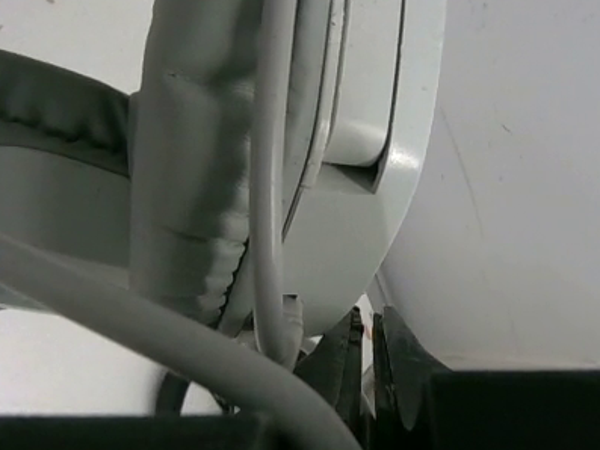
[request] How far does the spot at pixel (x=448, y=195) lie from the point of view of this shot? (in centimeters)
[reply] Roughly 71.3 cm.
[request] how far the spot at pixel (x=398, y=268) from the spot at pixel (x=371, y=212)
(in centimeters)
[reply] Roughly 72.9 cm.
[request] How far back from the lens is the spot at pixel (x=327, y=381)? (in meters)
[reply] Roughly 0.091 m.
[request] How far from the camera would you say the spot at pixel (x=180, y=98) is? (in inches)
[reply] Roughly 4.4 in.
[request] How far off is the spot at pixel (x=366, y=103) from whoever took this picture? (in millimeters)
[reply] Roughly 105 mm.
